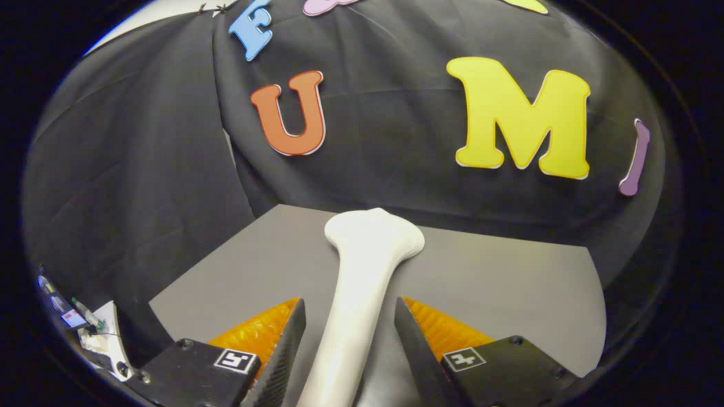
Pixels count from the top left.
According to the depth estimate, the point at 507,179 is 454 millimeters from the camera.
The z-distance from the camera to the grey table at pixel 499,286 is 183 millimeters.
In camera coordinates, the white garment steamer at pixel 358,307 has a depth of 142 millimeters.
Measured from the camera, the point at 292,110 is 574 millimeters away.
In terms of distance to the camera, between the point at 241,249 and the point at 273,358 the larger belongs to the point at 241,249.
